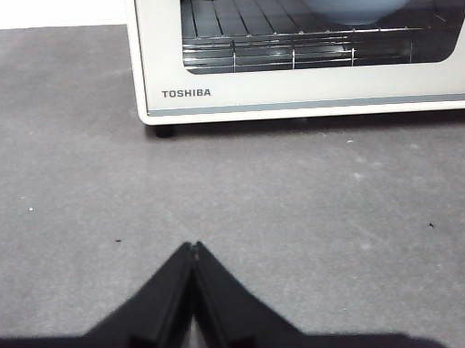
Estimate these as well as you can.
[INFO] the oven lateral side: Right
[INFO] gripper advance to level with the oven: 23.9 cm
